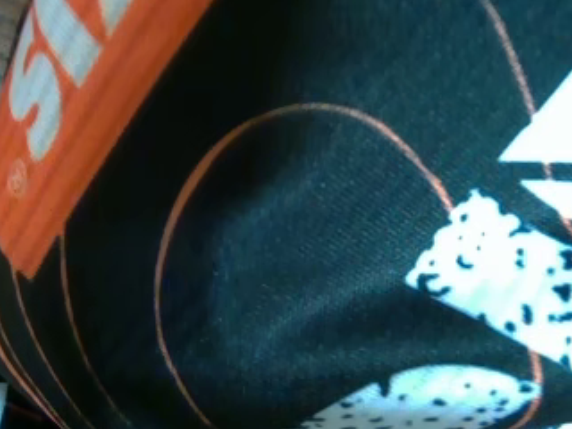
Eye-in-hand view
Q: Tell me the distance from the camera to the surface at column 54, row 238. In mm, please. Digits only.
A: 62
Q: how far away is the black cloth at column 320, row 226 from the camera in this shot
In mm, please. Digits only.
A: 60
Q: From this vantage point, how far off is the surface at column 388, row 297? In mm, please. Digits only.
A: 63
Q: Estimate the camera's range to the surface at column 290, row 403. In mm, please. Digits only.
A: 66
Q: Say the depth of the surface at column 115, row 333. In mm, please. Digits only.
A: 64
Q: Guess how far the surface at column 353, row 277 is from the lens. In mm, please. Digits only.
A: 62
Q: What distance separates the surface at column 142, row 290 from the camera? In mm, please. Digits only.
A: 62
